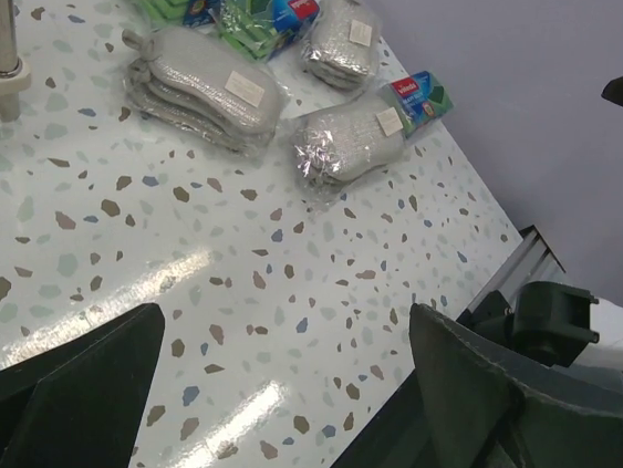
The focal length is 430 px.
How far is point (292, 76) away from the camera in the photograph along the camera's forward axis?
0.60 m

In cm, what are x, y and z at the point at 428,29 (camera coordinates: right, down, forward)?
(19.7, -34.4, 72.7)

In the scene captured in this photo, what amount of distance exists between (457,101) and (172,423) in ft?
2.17

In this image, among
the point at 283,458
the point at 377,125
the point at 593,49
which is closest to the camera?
the point at 283,458

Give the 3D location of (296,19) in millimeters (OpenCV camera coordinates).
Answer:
(-20, -272, 547)

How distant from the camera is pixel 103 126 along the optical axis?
0.43 m

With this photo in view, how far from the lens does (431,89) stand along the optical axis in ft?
2.11

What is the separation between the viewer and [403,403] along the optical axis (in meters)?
0.48

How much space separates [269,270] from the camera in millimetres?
462

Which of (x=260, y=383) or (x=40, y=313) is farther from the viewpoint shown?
(x=260, y=383)

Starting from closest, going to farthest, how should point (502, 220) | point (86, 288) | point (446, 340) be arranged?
point (446, 340), point (86, 288), point (502, 220)

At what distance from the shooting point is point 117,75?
45.8 cm

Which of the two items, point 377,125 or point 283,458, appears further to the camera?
point 377,125

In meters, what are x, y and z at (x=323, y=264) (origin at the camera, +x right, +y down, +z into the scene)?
(0.014, 0.036, 0.501)

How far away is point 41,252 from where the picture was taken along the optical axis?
1.167 ft

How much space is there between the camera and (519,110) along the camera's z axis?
0.69 m

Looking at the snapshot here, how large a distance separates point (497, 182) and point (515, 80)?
0.17 m

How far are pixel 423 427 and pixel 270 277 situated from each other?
240mm

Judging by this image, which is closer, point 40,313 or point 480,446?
point 480,446

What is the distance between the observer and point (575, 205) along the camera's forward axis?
27.39 inches

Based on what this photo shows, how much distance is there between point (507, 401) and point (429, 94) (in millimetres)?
621

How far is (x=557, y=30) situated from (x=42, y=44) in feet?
2.14

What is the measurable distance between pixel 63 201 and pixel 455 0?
639 mm
